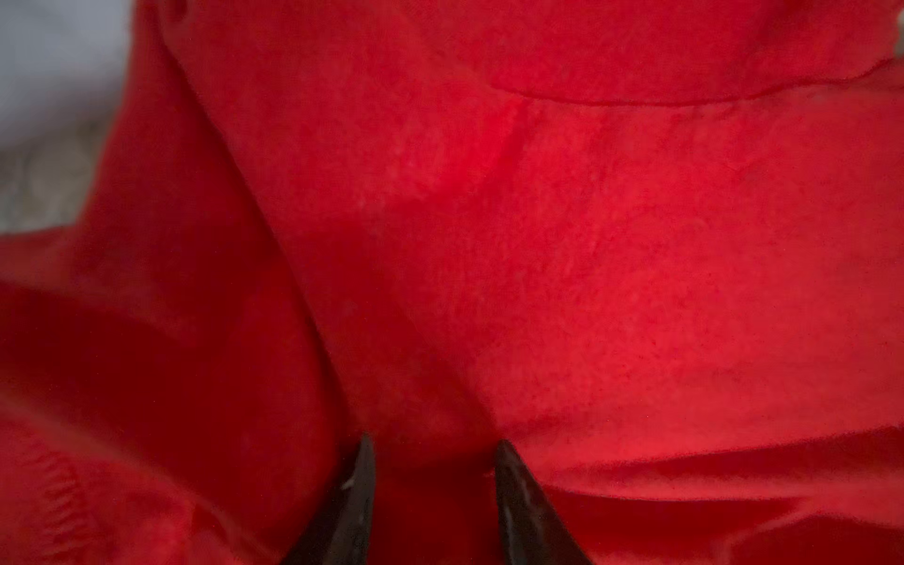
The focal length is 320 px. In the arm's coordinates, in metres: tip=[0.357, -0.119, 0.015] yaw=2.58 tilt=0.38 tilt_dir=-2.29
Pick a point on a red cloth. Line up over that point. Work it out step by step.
Red cloth: at (447, 226)
Spot straight below the gripper: (432, 455)
Gap right in the image ~ 0.004 m
Gap up in the image ~ 0.064 m
Image right, in the arm's axes = (cos(yaw), sin(yaw)) = (cos(2.58), sin(2.58)) = (-0.846, 0.533)
Image up, in the arm's axes = (-sin(yaw), cos(yaw)) = (-0.533, -0.846)
Move = gap right * image right + gap up * image up = 0.004 * (-0.846, 0.533) + 0.064 * (-0.533, -0.846) = (-0.037, -0.052) m
Goal = tip + move = (0.357, -0.119) + (-0.037, -0.052) = (0.320, -0.171) m
Length of the move = sqrt((-0.037)**2 + (-0.052)**2) = 0.064 m
Lined up before the move (within 0.02 m)? 0.064 >= 0.02, so no
